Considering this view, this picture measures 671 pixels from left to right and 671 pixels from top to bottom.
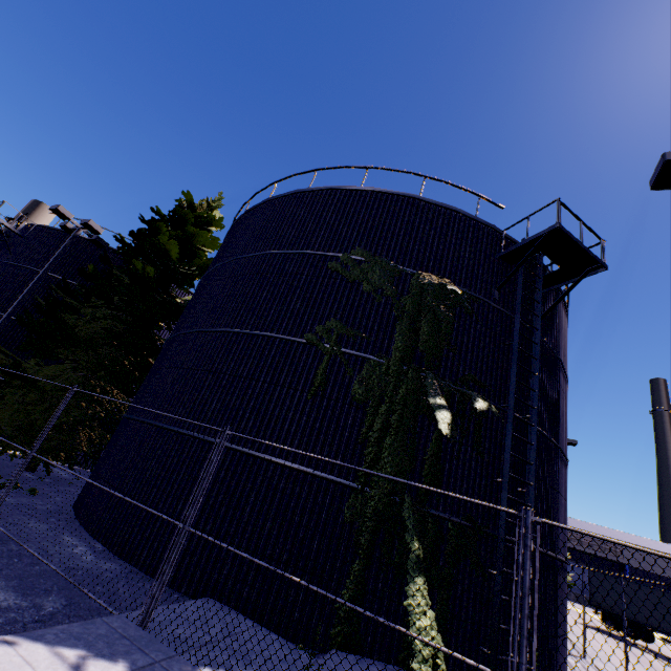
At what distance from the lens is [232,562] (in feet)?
22.8

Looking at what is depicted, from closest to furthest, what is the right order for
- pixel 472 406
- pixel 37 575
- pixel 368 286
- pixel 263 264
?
pixel 37 575
pixel 472 406
pixel 368 286
pixel 263 264

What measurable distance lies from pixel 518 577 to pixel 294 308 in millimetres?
7693

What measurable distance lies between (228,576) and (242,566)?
1.09 feet

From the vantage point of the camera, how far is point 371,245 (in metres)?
10.5

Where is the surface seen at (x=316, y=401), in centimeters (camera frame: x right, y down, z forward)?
(-49, 164, 839)

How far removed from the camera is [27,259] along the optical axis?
2017 centimetres

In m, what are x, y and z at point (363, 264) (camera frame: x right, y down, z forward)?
(0.84, -2.14, 10.16)

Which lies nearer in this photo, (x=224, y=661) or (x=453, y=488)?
(x=224, y=661)

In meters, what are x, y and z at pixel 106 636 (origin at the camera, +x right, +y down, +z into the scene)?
(-3.03, 3.98, 4.43)

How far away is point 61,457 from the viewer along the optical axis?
1354 cm

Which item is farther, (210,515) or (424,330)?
(424,330)

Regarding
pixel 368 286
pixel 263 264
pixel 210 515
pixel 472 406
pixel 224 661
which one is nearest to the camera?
pixel 224 661

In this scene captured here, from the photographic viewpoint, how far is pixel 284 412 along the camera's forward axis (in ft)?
27.3

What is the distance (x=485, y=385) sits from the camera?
920cm

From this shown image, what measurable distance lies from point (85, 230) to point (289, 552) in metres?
16.5

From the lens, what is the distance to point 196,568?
23.1 ft

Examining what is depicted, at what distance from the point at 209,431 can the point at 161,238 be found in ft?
38.3

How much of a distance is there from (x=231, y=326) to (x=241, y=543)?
226 inches

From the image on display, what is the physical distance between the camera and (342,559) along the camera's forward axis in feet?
22.9

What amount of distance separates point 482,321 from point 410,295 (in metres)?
2.37

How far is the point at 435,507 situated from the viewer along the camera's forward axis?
770 centimetres

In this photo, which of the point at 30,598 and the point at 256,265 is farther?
the point at 256,265
